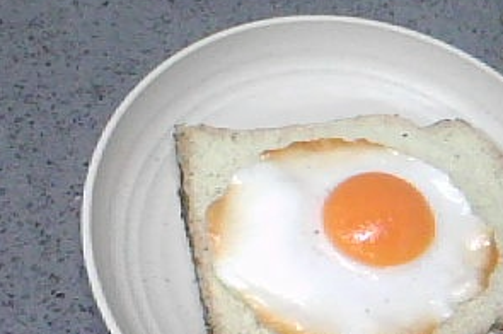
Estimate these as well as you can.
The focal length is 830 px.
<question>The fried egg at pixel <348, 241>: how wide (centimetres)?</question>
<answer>9.0</answer>
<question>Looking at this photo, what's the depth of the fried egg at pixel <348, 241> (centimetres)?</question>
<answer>29.8</answer>
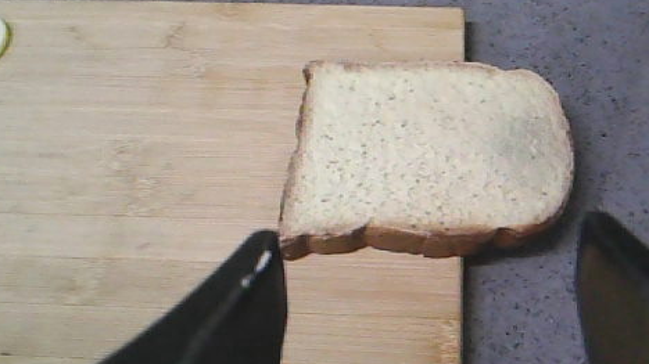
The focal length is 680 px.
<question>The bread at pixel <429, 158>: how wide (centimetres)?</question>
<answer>13.7</answer>
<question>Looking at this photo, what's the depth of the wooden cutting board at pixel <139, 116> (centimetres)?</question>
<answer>37.2</answer>
